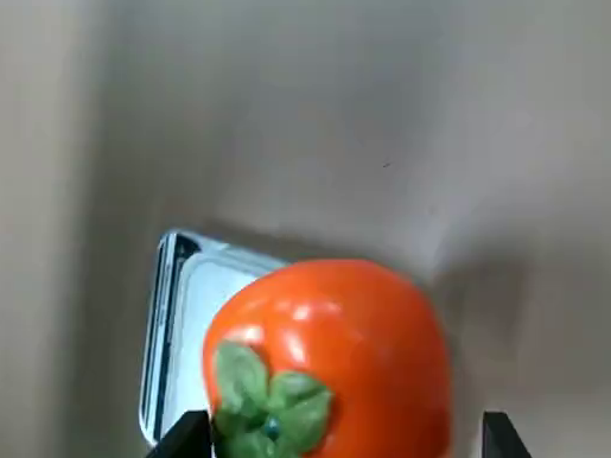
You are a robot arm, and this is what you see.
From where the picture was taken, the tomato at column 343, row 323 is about 13 centimetres away.
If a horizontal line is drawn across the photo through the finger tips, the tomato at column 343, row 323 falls above it.
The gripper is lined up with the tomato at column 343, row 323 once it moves 0 centimetres to the left and 4 centimetres up.
